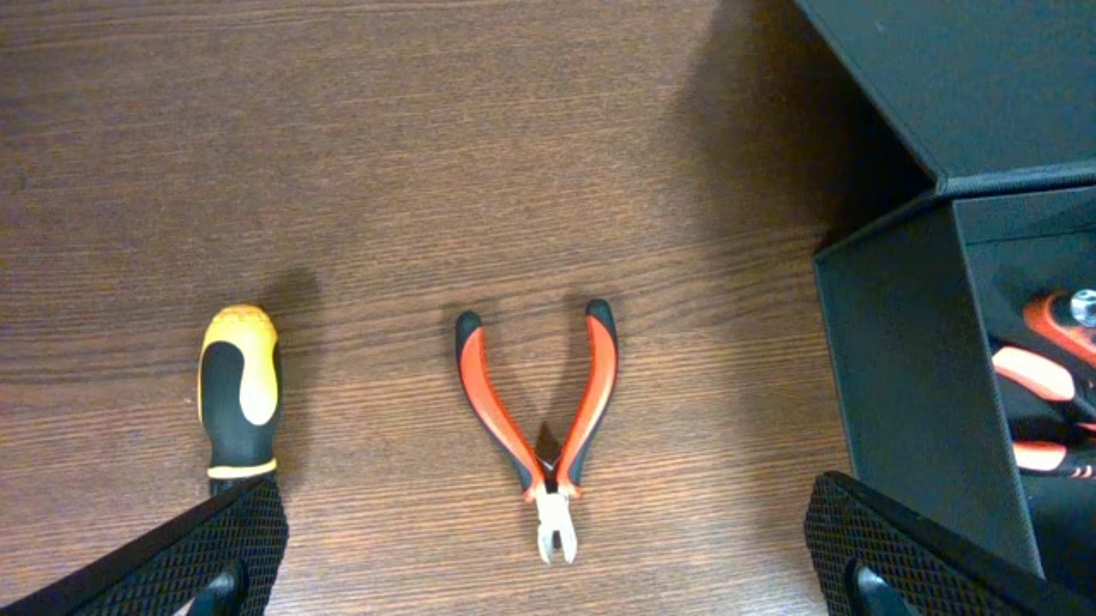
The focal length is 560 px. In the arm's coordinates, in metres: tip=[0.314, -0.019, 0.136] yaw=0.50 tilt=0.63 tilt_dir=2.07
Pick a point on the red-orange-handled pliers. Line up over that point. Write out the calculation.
Red-orange-handled pliers: at (550, 479)
Where the gripper would land: (543, 446)
Offset right in the image ≈ 0.003 m
Offset up in the image ≈ -0.013 m
Image right, in the arm's axes = (cos(yaw), sin(yaw)) = (cos(0.50), sin(0.50)) = (0.878, 0.479)
Image up, in the arm's axes = (-sin(yaw), cos(yaw)) = (-0.479, 0.878)
Move = offset right * image right + offset up * image up = 0.003 * (0.878, 0.479) + (-0.013) * (-0.479, 0.878) = (0.009, -0.010) m
Goal = tip + move = (0.314, -0.019) + (0.009, -0.010) = (0.323, -0.029) m
Distance to move = sqrt(0.009^2 + (-0.010)^2) = 0.013 m
Lined up already (within 0.02 m)? 0.013 < 0.02, so yes
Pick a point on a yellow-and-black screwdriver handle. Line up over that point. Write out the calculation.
Yellow-and-black screwdriver handle: at (237, 367)
Where the gripper would land: (543, 446)
Offset right in the image ≈ -0.117 m
Offset up in the image ≈ 0.030 m
Image right, in the arm's axes = (cos(yaw), sin(yaw)) = (cos(0.50), sin(0.50)) = (0.878, 0.479)
Image up, in the arm's axes = (-sin(yaw), cos(yaw)) = (-0.479, 0.878)
Move = offset right * image right + offset up * image up = -0.117 * (0.878, 0.479) + 0.030 * (-0.479, 0.878) = (-0.117, -0.030) m
Goal = tip + move = (0.314, -0.019) + (-0.117, -0.030) = (0.197, -0.049) m
Distance to move = sqrt((-0.117)^2 + (-0.030)^2) = 0.121 m
Lined up already (within 0.02 m)? 0.121 >= 0.02, so no
